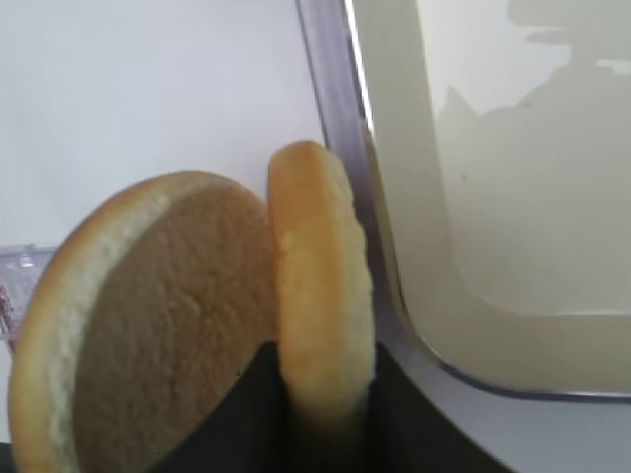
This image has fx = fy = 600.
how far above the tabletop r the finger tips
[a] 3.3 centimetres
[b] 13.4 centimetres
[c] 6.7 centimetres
c
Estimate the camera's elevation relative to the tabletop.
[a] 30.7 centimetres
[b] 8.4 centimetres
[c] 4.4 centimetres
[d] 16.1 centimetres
d
